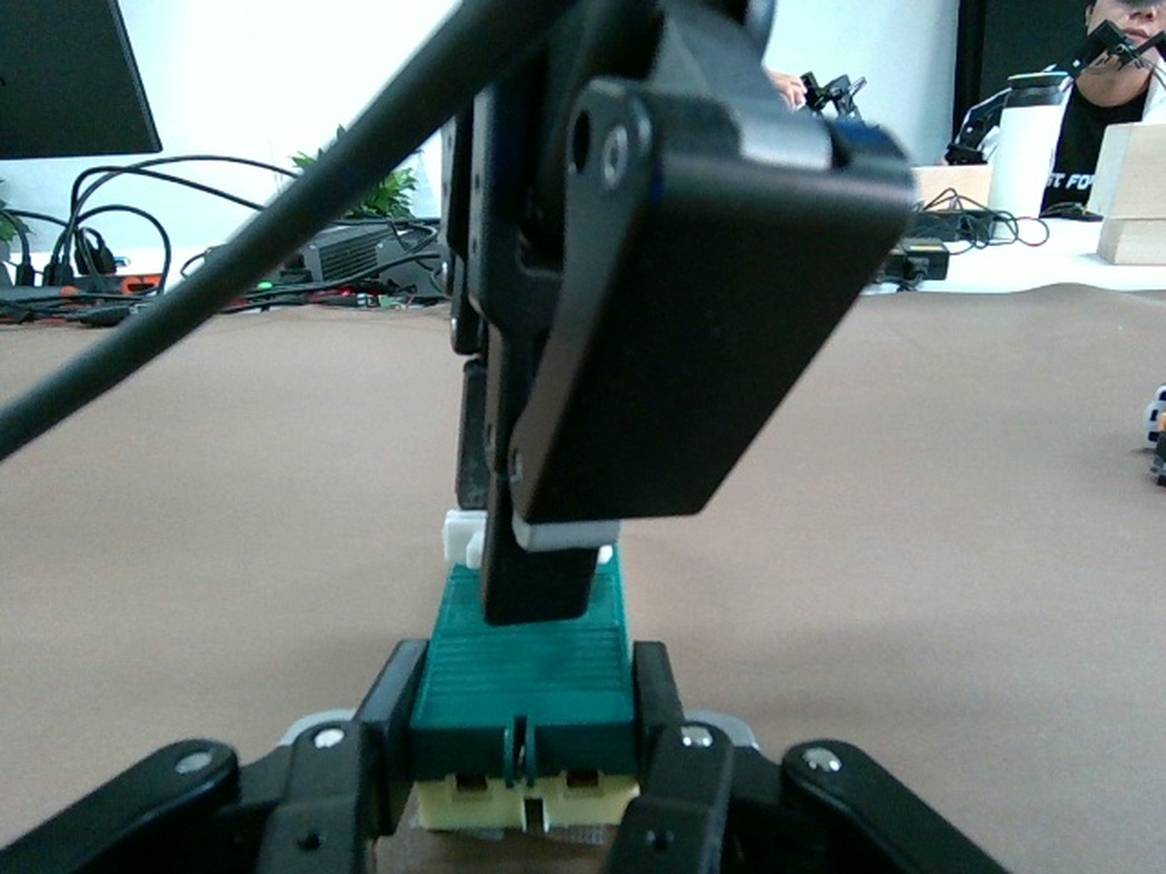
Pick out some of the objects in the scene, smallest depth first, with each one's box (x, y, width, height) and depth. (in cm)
1. black monitor: [0, 0, 162, 158]; 72.1 cm
2. black power adapter: [876, 237, 75, 54]; 72.5 cm
3. gray electronic device: [206, 222, 186, 60]; 73.2 cm
4. cardboard box: [1088, 122, 78, 96]; 76.1 cm
5. white tumbler: [987, 71, 81, 147]; 95.5 cm
6. black power adapter: [907, 208, 88, 38]; 98.8 cm
7. cardboard box: [913, 164, 78, 42]; 107.9 cm

